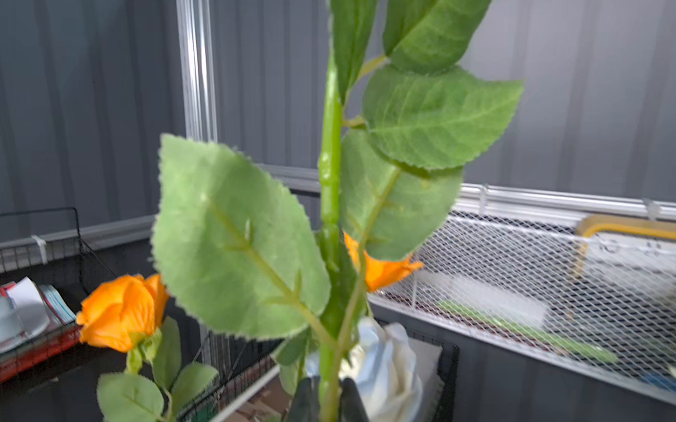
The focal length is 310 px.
(1) Give me the depth of point column 341, row 73.
Solution: 7.2 centimetres
(2) In terms of distance to the camera, which is greater: point column 605, row 413 or point column 508, row 311?
Solution: Point column 605, row 413
(3) Tell me if point column 570, row 362 is beyond 10 centimetres from the camera.
Solution: Yes
(4) Length of the straight line joining point column 341, row 73 and point column 488, row 239?
Solution: 27.6 centimetres
